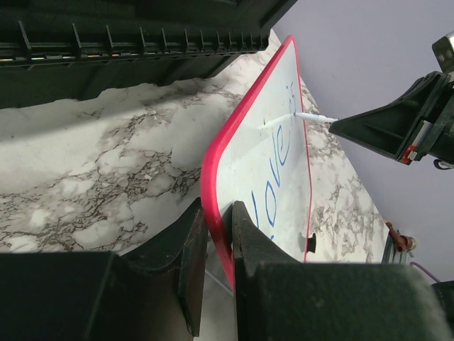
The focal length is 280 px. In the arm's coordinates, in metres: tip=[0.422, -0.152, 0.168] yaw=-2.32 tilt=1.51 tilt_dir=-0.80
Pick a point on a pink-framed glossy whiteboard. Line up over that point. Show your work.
Pink-framed glossy whiteboard: at (256, 163)
Going straight down, the gripper lands at: (110, 271)
Gap right in the picture: about 0.034 m
Gap up in the picture: about 0.046 m
Picture right, in the arm's axes = (cos(yaw), sin(yaw)) = (cos(-2.32), sin(-2.32)) = (-0.681, -0.732)
Picture up, in the arm's axes = (-sin(yaw), cos(yaw)) = (0.732, -0.681)
Move = gap right * picture right + gap up * picture up = 0.034 * (-0.681, -0.732) + 0.046 * (0.732, -0.681) = (0.011, -0.056) m
Target = tip + move = (0.422, -0.152) + (0.011, -0.056) = (0.433, -0.208) m
Length of the move = sqrt(0.011^2 + (-0.056)^2) = 0.057 m
Lined up before moving (within 0.02 m)? 0.057 >= 0.02, so no
